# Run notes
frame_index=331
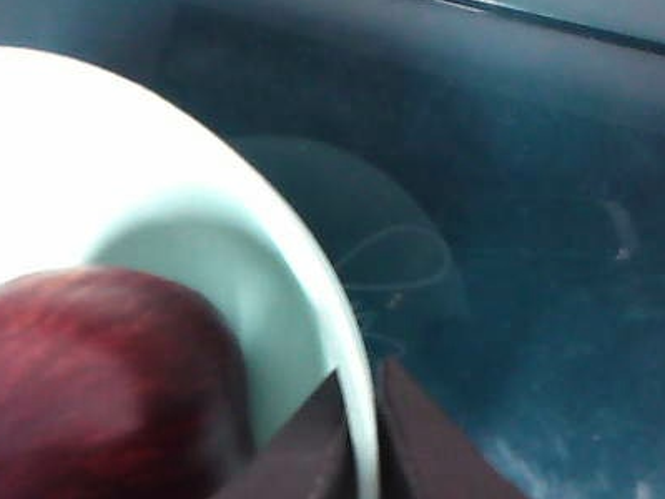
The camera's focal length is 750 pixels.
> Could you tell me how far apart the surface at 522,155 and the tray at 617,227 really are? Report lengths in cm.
2.2 cm
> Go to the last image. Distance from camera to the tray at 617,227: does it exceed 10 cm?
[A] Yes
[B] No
A
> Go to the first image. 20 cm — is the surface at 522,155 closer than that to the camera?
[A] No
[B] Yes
B
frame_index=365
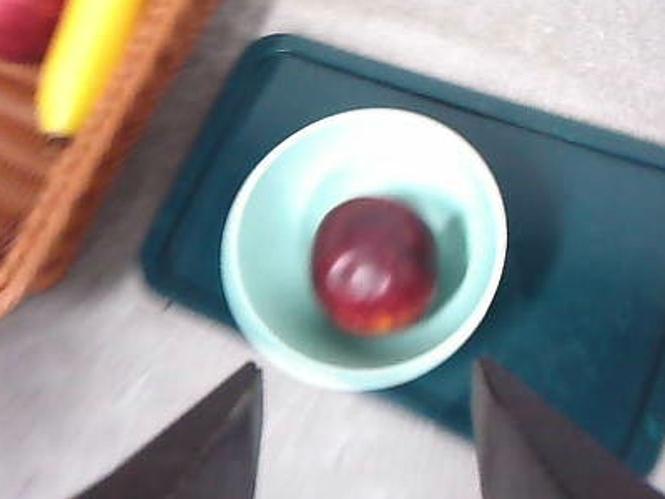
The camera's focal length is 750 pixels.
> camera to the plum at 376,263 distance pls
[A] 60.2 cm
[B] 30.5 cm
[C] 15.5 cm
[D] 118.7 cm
B
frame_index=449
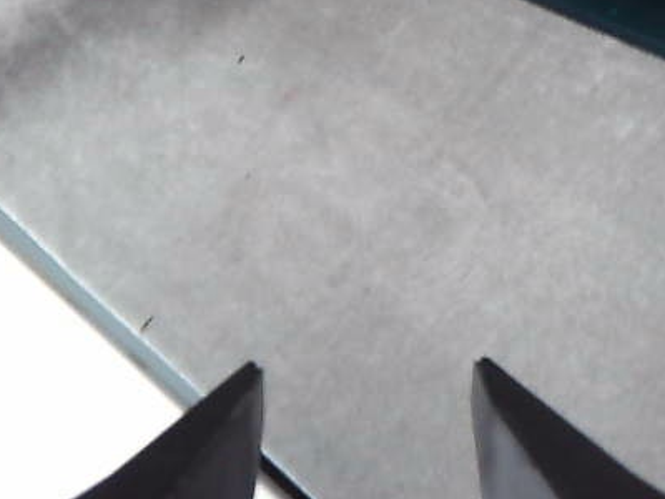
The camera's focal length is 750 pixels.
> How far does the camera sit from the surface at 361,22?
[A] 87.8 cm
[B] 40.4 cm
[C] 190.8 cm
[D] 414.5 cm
B
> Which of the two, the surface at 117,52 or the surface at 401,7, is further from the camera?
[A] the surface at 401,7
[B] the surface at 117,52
B
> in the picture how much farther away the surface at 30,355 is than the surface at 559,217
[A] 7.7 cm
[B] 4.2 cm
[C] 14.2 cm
A
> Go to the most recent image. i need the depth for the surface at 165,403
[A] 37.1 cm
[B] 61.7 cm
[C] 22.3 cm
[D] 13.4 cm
A
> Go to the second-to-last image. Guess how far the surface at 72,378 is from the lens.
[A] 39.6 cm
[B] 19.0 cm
A
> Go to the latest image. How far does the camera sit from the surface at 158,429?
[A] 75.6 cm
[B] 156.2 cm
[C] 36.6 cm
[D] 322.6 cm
C
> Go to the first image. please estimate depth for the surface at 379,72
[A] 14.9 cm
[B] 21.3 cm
A
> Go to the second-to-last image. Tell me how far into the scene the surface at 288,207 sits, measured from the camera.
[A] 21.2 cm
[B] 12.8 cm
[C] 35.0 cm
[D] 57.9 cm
C
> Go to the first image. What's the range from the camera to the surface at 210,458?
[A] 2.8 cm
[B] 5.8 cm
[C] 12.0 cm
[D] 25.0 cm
C
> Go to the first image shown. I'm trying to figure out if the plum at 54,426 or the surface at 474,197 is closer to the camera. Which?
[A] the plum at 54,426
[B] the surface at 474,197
A
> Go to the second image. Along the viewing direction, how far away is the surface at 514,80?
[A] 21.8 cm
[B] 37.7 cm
B
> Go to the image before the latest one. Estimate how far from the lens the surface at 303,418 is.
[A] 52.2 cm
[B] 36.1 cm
B
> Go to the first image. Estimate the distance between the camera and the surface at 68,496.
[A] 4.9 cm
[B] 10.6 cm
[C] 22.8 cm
B
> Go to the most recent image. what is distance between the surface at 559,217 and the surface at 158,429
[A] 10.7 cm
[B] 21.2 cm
B
